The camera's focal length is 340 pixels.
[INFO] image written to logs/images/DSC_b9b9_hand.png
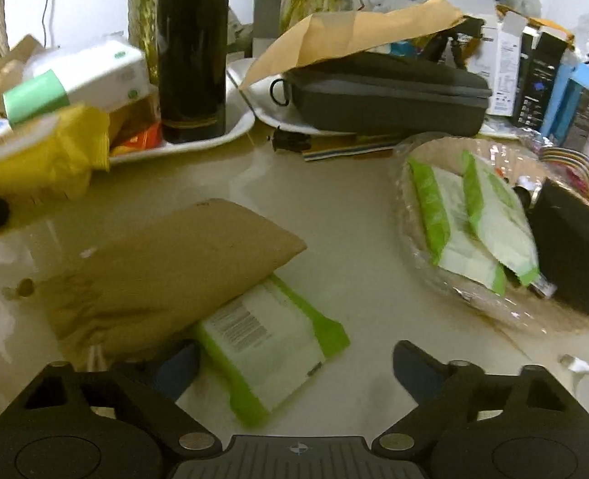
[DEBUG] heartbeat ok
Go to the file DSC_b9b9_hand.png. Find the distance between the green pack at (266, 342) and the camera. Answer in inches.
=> 5.7
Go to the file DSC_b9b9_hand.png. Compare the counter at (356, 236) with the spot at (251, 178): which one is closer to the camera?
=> counter at (356, 236)
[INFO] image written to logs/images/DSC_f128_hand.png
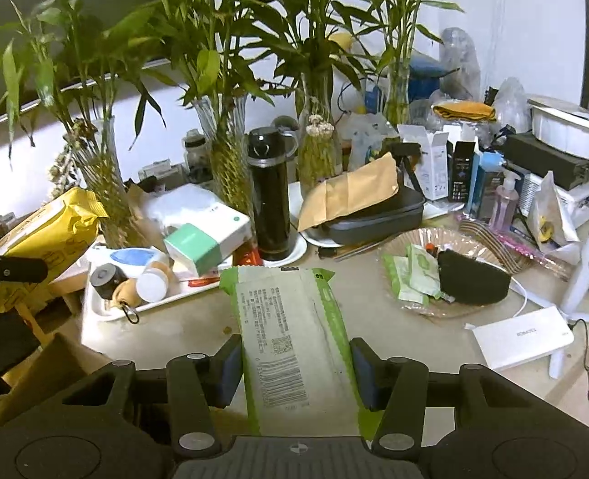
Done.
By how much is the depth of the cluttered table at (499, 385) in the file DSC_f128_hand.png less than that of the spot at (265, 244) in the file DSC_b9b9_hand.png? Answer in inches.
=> 3.7
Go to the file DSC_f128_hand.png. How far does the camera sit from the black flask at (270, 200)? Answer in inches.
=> 22.9
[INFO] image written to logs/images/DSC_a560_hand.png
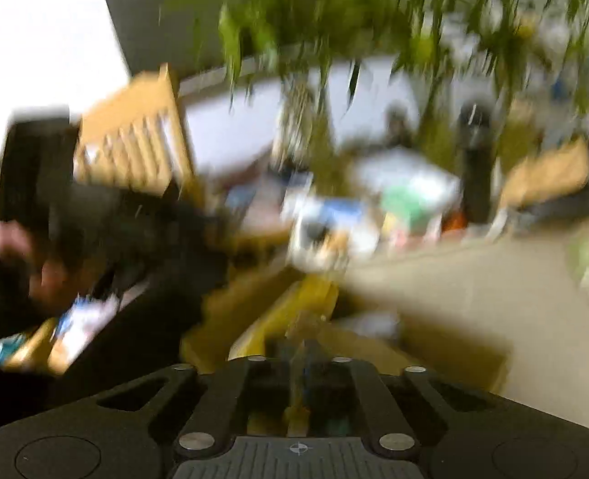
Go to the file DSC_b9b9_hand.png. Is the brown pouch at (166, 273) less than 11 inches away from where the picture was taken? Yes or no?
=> yes
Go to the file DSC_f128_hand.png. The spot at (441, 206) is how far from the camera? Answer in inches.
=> 30.0
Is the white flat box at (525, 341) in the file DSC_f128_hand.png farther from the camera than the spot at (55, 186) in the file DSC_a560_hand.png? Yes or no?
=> yes
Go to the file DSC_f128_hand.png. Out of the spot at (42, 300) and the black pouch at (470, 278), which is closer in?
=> black pouch at (470, 278)
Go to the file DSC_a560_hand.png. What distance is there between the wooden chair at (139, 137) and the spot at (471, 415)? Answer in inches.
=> 37.7
